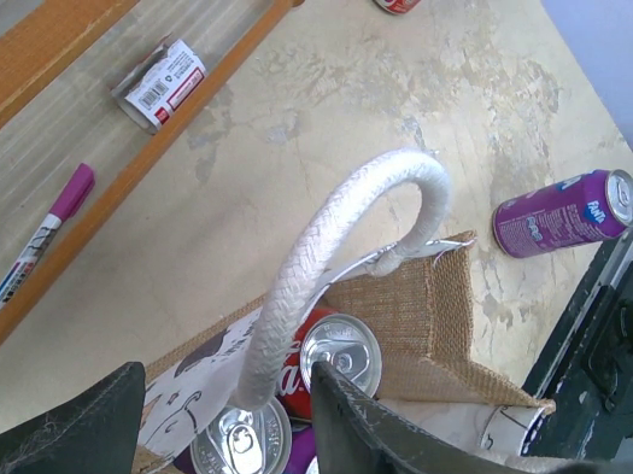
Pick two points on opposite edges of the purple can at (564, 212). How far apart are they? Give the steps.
Actual span: about 6.0 cm
Edges: (558, 183), (571, 244)
Span in pixels = sqrt((571 - 558)^2 + (244 - 183)^2) = 62 px
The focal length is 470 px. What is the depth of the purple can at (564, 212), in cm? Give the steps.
Distance from the camera = focal length * actual span / span in pixels = 470 * 6.0 / 62 = 45.5 cm
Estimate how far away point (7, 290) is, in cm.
28.6
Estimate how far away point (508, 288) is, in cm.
50.3
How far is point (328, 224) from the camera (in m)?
0.117
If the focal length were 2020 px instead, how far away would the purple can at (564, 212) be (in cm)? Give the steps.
Distance from the camera = focal length * actual span / span in pixels = 2020 * 6.0 / 62 = 195.5 cm
